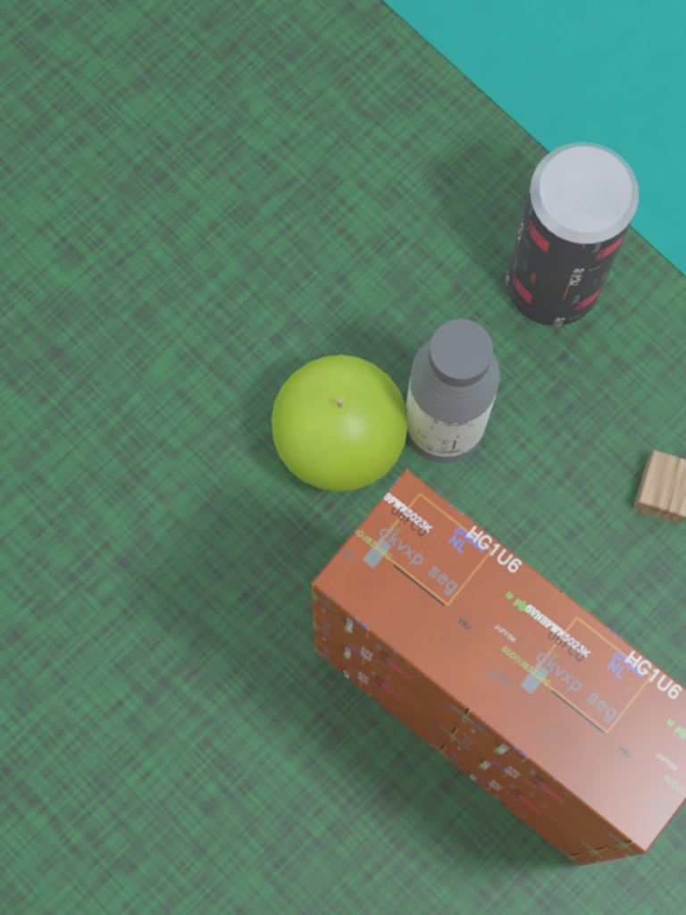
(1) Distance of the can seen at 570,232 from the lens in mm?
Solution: 859 mm.
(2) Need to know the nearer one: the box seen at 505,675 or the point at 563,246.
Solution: The box seen at 505,675.
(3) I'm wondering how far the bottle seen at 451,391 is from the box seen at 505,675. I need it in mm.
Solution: 173 mm.
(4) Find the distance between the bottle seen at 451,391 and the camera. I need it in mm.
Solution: 859 mm.
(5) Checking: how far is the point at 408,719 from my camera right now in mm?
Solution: 902 mm.
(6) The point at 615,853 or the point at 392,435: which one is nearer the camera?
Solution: The point at 615,853.
